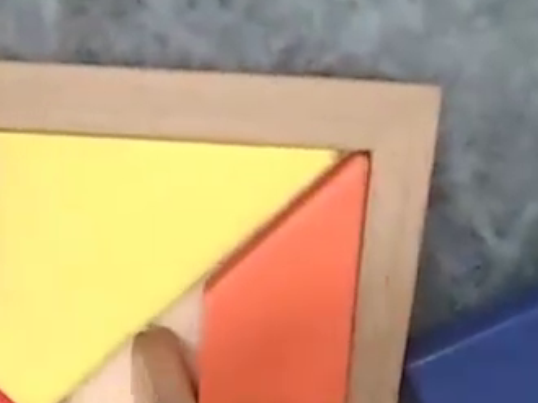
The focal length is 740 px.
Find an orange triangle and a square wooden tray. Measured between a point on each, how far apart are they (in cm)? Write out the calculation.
Orange triangle: at (305, 317), depth ≈ 12.8 cm
Square wooden tray: at (61, 79), depth ≈ 11.6 cm
Difference in the image plane ≈ 5.5 cm
Depth difference = 12.8 − 11.6 = 1.2 cm
Total distance = √(difference in the image plane² + depth difference²) = √(5.5² + 1.2²) = 5.6 cm
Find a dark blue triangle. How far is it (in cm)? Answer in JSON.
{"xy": [511, 397], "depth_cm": 13.2}
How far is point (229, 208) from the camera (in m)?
0.122
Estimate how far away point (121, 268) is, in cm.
12.5
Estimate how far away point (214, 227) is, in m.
0.123
